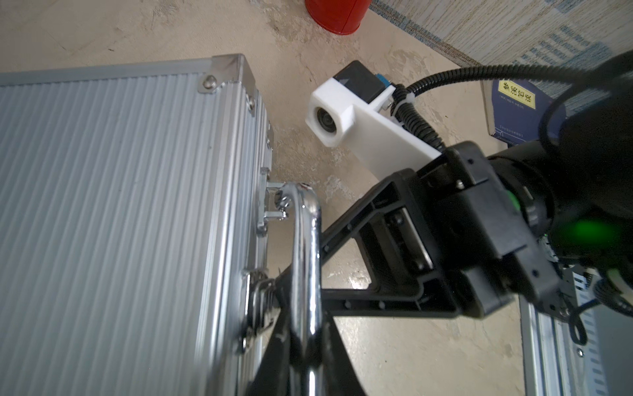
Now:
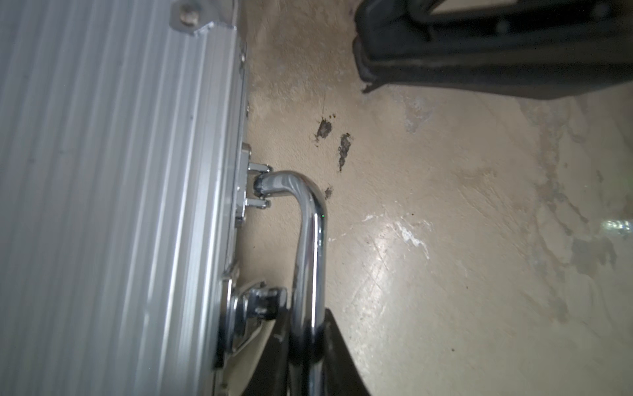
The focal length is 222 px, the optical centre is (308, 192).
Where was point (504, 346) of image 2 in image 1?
[419, 358]
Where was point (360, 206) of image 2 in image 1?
[325, 269]
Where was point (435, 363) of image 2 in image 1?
[374, 370]
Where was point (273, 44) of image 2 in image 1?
[273, 173]
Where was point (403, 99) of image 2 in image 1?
[350, 200]
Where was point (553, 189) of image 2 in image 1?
hidden
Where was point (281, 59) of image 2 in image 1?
[278, 182]
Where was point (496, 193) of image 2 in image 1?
hidden
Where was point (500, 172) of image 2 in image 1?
hidden
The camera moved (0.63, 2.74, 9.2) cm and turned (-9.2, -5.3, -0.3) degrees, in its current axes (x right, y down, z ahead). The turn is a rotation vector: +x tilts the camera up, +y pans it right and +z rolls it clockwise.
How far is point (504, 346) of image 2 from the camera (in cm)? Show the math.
In image 1: (419, 358)
Lens distortion: small, but non-square pixels can throw off triangulation
Estimated depth ≈ 14.3 cm
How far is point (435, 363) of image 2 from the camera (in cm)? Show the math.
In image 1: (374, 370)
Lens distortion: small, but non-square pixels can throw off triangulation
Estimated depth ≈ 13.1 cm
